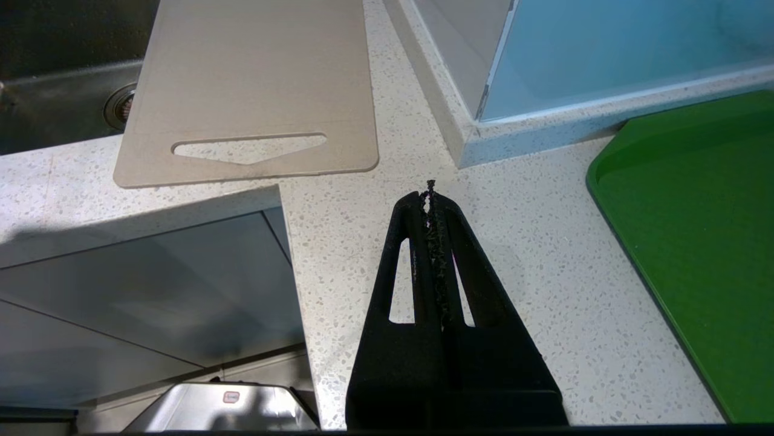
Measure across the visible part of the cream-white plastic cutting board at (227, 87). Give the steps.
Physical size ≈ 24.1 cm
Opposite edges: (135, 94), (369, 78)
Apparent size = √((369 - 135)² + (94 - 78)²) = 235 px
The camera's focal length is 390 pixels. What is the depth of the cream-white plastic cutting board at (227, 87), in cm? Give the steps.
Depth = focal length · physical size / apparent size = 390 · 24.1 / 235 = 40.0 cm
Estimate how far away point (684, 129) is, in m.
0.370
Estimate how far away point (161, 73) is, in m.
0.405
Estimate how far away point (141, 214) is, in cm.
33.4
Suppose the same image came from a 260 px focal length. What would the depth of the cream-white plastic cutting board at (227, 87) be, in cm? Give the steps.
Depth = focal length · physical size / apparent size = 260 · 24.1 / 235 = 26.7 cm
